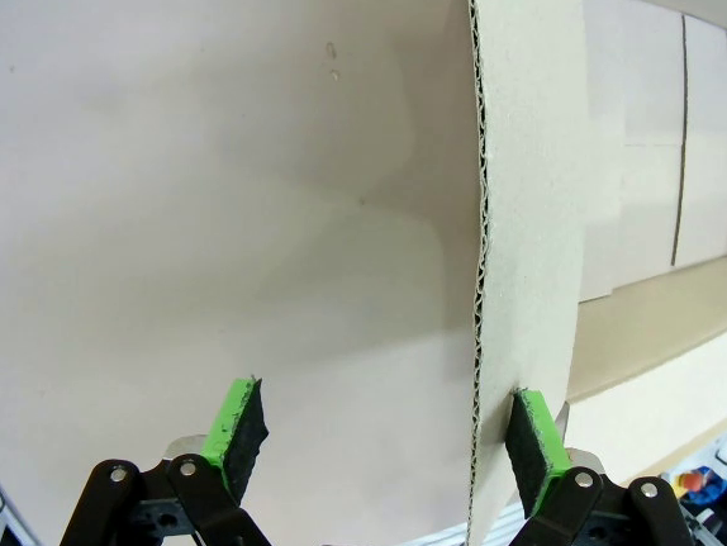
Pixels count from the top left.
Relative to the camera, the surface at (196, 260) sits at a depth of 26 centimeters.
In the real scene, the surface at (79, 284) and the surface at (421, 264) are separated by 22 centimeters, point to point.
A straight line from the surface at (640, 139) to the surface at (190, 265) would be 34 centimeters long.
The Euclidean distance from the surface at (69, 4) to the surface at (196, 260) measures 18 centimeters.
